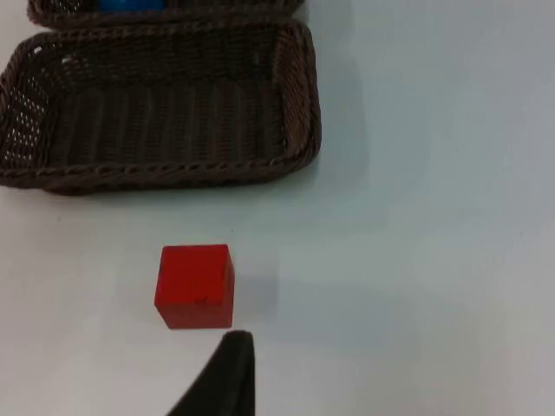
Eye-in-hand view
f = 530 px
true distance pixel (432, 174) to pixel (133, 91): 30.6 centimeters
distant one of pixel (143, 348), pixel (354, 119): Pixel (354, 119)
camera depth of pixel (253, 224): 45.8 centimeters
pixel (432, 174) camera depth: 47.4 centimeters
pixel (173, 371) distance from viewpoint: 39.1 centimeters
